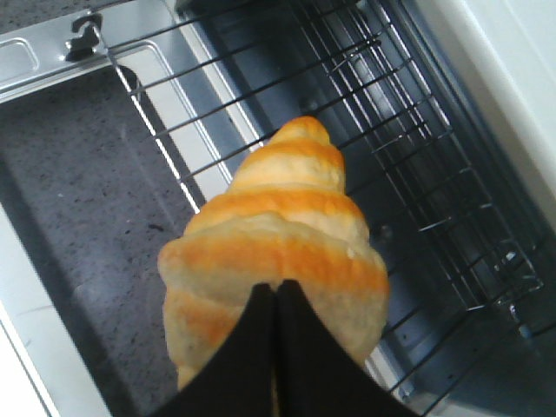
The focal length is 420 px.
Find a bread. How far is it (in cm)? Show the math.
Location: (284, 221)
Edges: (158, 262), (368, 236)
Size in pixels = √((368 - 158)² + (262 - 236)²) = 212 px
Actual size ≈ 6.7 cm
Distance from the camera = focal length × actual size / size in pixels = 420 × 6.7 / 212 = 13.3 cm
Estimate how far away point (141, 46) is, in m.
0.242
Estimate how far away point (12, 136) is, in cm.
24.0
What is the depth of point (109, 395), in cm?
22.7
